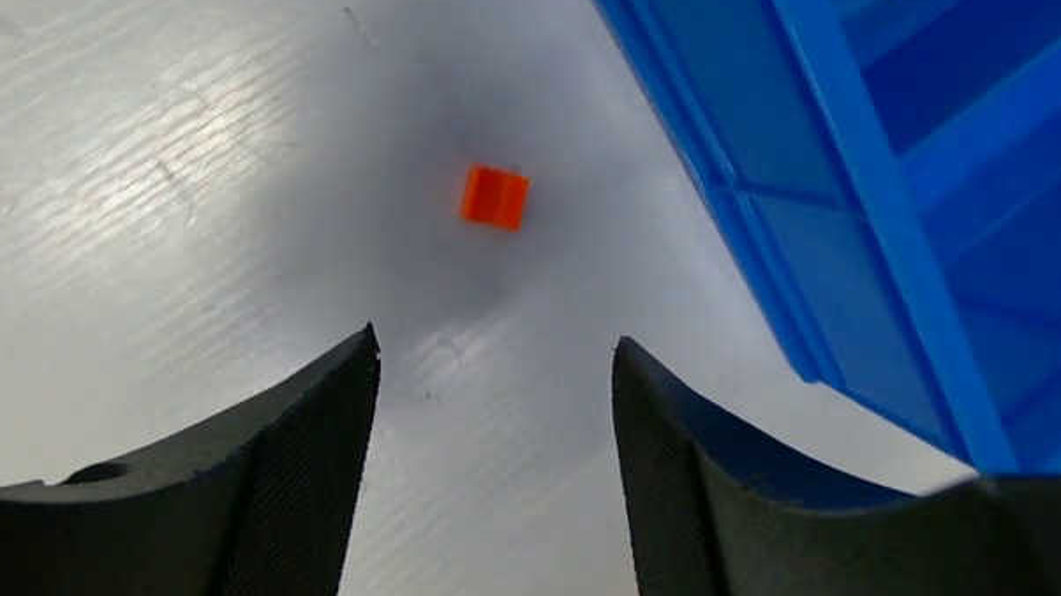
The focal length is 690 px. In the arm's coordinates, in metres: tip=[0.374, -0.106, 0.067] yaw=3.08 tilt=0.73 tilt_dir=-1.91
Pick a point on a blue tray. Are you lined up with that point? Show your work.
Blue tray: pixel (880, 145)
Spot straight below the gripper: (452, 286)
Gap right in the picture ≈ 0.073 m
Gap up in the picture ≈ 0.044 m
Picture right, in the arm's axes = (cos(yaw), sin(yaw)) = (cos(3.08), sin(3.08)) = (-0.998, 0.062)
Picture up, in the arm's axes = (-sin(yaw), cos(yaw)) = (-0.062, -0.998)
Move = gap right × picture right + gap up × picture up = 0.073 × (-0.998, 0.062) + 0.044 × (-0.062, -0.998) = (-0.076, -0.039) m
Target = tip + move = (0.374, -0.106) + (-0.076, -0.039) = (0.298, -0.145) m
Distance to move = √((-0.076)² + (-0.039)²) = 0.085 m
Lined up (within 0.02 m)? 0.085 ≥ 0.02, so no
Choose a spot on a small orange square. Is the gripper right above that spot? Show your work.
Small orange square: pixel (496, 194)
Spot straight below the gripper: (452, 286)
Gap right in the picture ≈ 0.012 m
Gap up in the picture ≈ 0.028 m
Picture right, in the arm's axes = (cos(yaw), sin(yaw)) = (cos(3.08), sin(3.08)) = (-0.998, 0.062)
Picture up, in the arm's axes = (-sin(yaw), cos(yaw)) = (-0.062, -0.998)
Move = gap right × picture right + gap up × picture up = 0.012 × (-0.998, 0.062) + 0.028 × (-0.062, -0.998) = (-0.014, -0.027) m
Target = tip + move = (0.374, -0.106) + (-0.014, -0.027) = (0.360, -0.133) m
Distance to move = √((-0.014)² + (-0.027)²) = 0.030 m
Lined up (within 0.02 m)? 0.030 ≥ 0.02, so no
